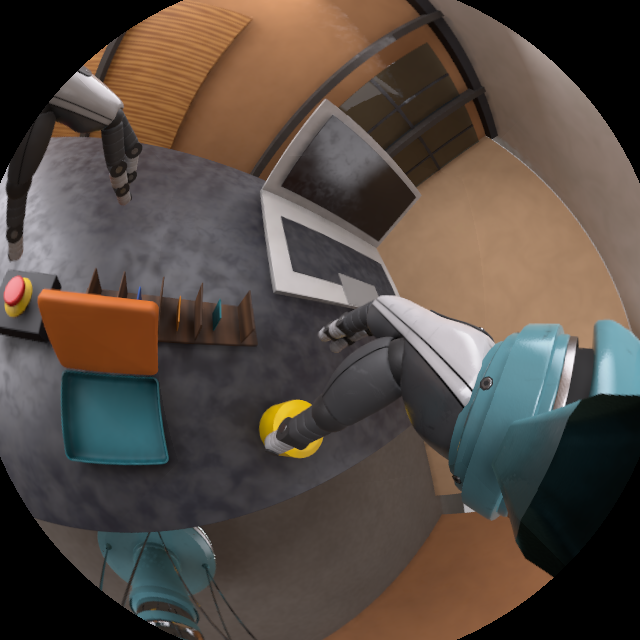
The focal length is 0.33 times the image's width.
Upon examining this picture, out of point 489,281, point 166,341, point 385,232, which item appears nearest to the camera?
point 166,341

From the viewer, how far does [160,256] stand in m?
0.312

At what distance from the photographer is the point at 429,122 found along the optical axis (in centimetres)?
123.7

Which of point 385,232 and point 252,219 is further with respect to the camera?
point 385,232

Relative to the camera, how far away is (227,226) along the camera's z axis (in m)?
0.465

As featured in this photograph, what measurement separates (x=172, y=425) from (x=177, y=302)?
200 mm

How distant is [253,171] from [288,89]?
0.880m

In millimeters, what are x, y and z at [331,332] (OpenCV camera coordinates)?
(10, 11, 187)

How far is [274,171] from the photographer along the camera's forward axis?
0.593m

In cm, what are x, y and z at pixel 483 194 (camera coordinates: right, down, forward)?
(185.7, -142.6, 156.1)

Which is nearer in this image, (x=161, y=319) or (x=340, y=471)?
(x=161, y=319)

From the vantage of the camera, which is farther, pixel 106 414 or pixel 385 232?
pixel 385 232

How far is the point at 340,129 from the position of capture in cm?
51.5

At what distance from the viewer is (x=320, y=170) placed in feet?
2.075

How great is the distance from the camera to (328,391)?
9.5 cm

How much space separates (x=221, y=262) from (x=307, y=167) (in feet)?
1.610

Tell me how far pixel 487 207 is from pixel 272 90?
7.900ft

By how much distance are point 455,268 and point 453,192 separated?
999 millimetres

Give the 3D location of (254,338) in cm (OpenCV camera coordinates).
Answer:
(-12.2, 3.4, 37.6)

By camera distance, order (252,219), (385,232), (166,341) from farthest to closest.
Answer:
(385,232) > (252,219) > (166,341)

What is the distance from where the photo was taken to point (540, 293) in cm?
117.4

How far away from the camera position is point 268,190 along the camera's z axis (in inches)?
25.37

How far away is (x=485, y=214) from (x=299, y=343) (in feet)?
8.137
